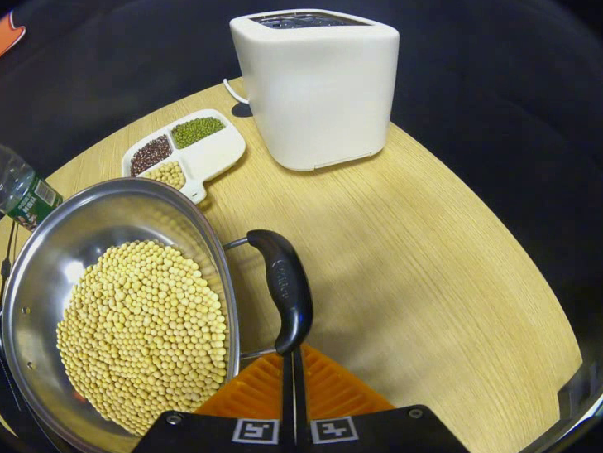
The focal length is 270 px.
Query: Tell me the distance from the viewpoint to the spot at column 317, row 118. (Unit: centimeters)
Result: Estimated at 18.2 centimeters.
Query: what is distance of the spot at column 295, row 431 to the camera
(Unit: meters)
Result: Somewhere near 0.061 meters.
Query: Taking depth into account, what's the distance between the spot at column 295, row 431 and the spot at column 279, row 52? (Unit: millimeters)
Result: Around 211 millimeters.
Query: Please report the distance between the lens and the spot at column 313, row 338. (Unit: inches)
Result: Around 6.3 inches.
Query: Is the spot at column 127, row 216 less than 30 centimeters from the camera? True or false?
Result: True
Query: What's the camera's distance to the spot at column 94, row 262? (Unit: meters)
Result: Its depth is about 0.195 meters.
